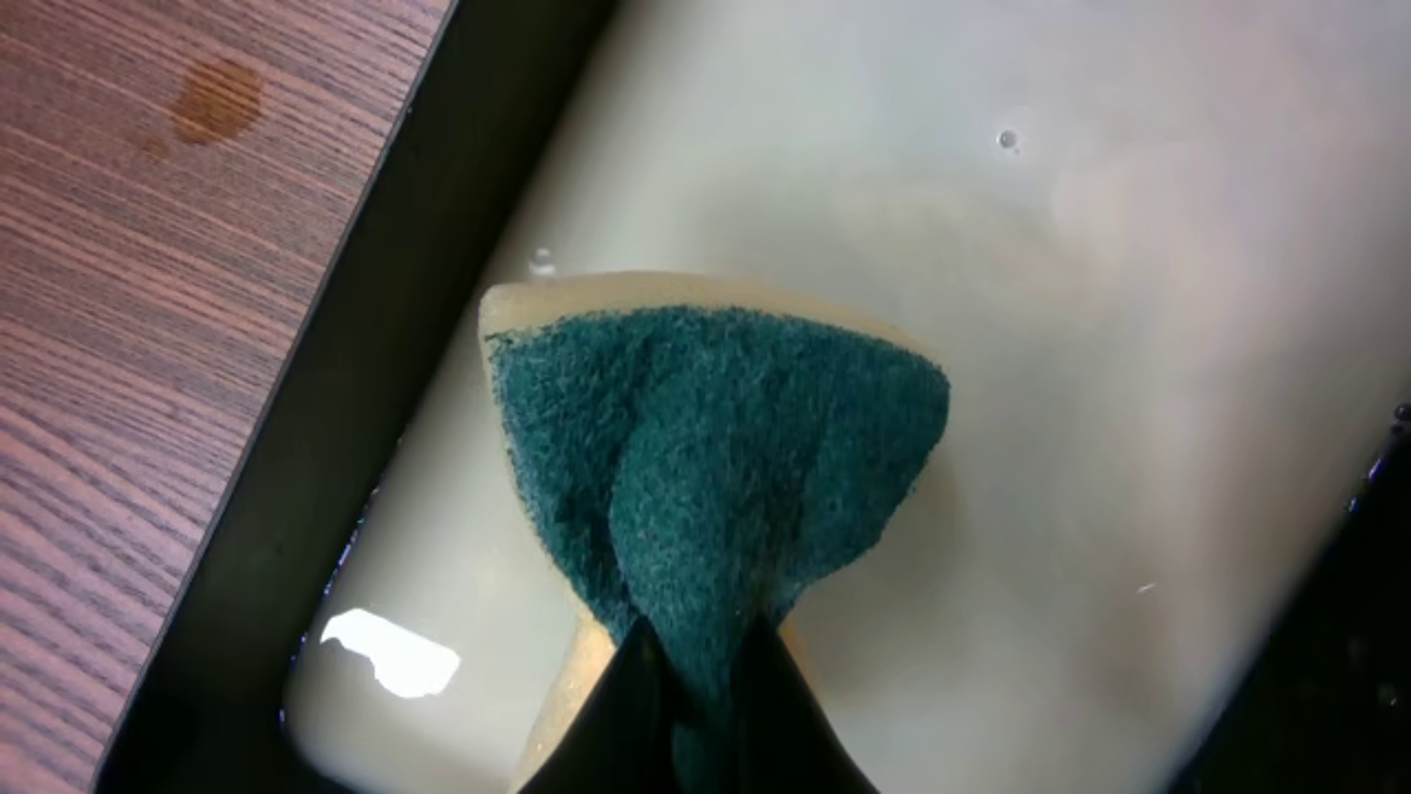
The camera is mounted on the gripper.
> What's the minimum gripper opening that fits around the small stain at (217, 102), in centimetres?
About 1.7cm.
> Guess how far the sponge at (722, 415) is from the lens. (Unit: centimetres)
About 9.1cm.
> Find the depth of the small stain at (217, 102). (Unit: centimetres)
About 14.3cm.
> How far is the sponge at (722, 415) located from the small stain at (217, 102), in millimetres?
About 129mm.
